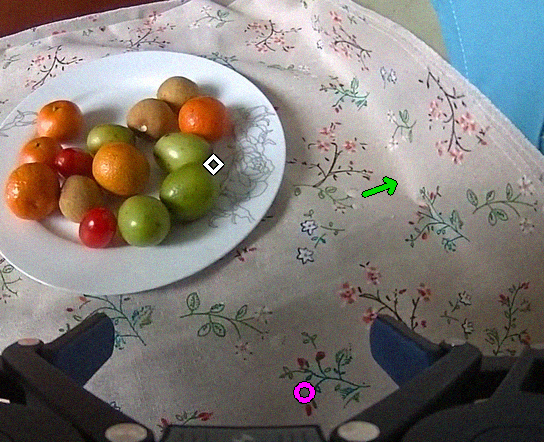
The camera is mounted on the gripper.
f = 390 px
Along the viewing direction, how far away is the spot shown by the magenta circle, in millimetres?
Its depth is about 173 mm.
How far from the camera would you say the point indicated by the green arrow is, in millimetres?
257 mm.
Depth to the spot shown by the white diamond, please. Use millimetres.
That's 244 mm.
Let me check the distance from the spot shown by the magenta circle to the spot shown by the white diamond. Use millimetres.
That's roughly 147 mm.
